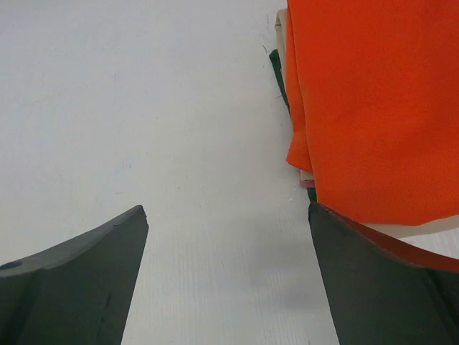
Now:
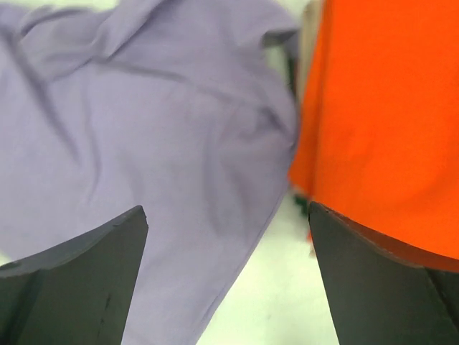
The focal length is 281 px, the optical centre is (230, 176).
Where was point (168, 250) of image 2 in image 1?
[187, 274]
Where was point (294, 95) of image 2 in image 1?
[286, 99]
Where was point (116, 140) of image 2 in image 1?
[135, 174]
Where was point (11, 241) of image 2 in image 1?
hidden
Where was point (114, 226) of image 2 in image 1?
on the gripper
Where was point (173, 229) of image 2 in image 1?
[191, 251]
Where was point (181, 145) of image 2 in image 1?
[191, 167]
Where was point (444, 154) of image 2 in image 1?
[433, 87]
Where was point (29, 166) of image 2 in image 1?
[63, 212]
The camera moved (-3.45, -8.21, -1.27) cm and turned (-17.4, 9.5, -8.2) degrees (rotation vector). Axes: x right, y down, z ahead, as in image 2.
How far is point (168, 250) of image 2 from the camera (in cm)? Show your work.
Same point in image 1: (187, 274)
Lens distortion: small
Corrected for the turn = (187, 274) rotated by (17.4, -9.5, 8.2) degrees = (134, 177)
Disparity in y = 177 − 250 = -73 px
Pixels from centre = 177 − 176 = 1 px
Depth = (focal length × move down − pixels from centre × move ahead) ÷ disparity = (281 × (-8.21) − 1 × (-1.27)) ÷ (-73) = (-2307.01 − (-1.27)) ÷ (-73) = -2305.74 ÷ (-73) = 31.6 cm
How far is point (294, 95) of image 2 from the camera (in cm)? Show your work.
Same point in image 1: (286, 99)
Lens distortion: small
Corrected for the turn = (286, 99) rotated by (17.4, -9.5, 8.2) degrees = (261, 6)
Disparity in y = 6 − 95 = -89 px
Pixels from centre = 6 − 176 = -170 px
Depth = (focal length × move down − pixels from centre × move ahead) ÷ disparity = (281 × (-8.21) − (-170) × (-1.27)) ÷ (-89) = (-2307.01 − 215.9) ÷ (-89) = -2522.91 ÷ (-89) = 28.3 cm
